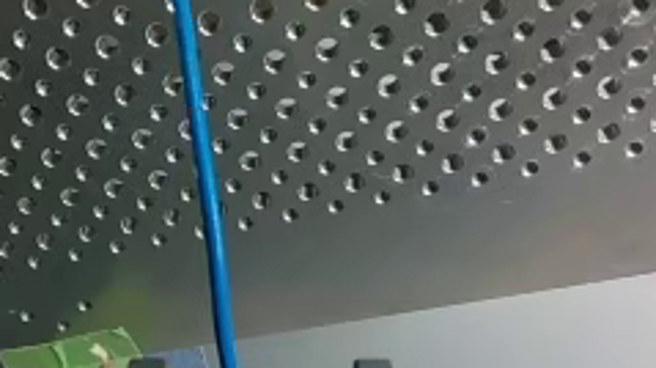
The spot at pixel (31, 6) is 131 mm above the table.
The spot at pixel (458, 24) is 121 mm above the table.
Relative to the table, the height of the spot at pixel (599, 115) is 118 mm.
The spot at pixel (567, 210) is 121 mm above the table.
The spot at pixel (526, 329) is 0 mm above the table.
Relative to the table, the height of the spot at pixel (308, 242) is 131 mm.
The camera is 411 mm above the table.
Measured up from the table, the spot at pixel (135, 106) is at 133 mm.
